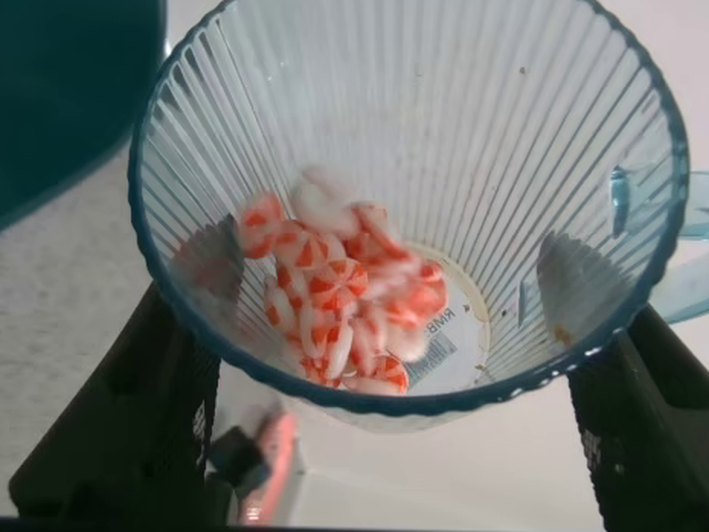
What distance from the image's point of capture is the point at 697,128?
0.34 m

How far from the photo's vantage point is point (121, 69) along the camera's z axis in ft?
0.64

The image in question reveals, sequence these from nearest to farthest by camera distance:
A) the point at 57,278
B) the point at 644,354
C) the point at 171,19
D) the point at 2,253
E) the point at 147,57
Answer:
the point at 644,354 < the point at 147,57 < the point at 2,253 < the point at 57,278 < the point at 171,19

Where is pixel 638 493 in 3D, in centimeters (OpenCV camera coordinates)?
(4.5, 3.6, 7.8)

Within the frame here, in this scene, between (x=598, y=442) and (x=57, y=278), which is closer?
(x=598, y=442)

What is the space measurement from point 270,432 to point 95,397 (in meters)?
0.72

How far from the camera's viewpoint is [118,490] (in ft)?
0.21

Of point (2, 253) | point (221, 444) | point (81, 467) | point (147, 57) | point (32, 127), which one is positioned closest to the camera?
point (81, 467)

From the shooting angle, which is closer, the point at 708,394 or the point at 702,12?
the point at 708,394

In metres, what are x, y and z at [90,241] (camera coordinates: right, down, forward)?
(-0.164, -0.015, 0.303)

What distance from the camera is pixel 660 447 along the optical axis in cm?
7.2

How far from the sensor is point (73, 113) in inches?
7.20

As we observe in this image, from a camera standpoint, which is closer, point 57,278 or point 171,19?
point 57,278

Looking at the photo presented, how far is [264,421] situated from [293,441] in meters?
0.19

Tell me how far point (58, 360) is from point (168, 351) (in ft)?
0.84

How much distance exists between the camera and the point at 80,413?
2.84 inches

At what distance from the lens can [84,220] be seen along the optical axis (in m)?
0.29

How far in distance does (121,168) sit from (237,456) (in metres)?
0.34

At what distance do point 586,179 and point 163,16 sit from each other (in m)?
0.18

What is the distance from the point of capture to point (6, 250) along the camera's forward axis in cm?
24.3

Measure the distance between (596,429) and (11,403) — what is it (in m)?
0.29

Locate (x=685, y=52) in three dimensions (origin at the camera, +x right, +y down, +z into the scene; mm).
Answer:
(204, -131, 306)

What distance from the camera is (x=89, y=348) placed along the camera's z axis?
0.32 metres
